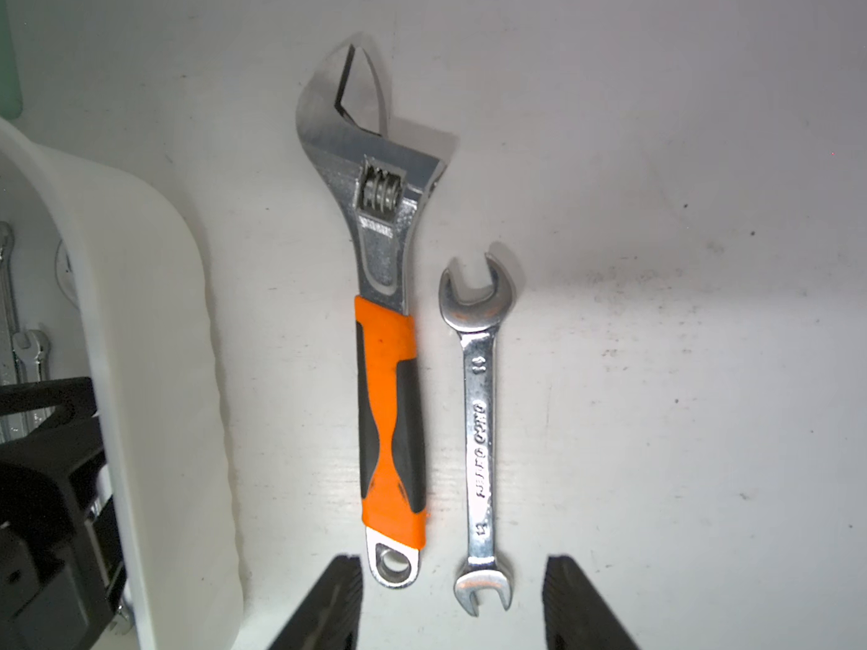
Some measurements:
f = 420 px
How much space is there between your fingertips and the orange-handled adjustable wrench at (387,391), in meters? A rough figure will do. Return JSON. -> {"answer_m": 0.08}
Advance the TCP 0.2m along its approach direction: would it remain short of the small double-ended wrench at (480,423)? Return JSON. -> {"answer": false}
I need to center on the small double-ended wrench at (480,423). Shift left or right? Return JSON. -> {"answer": "right"}
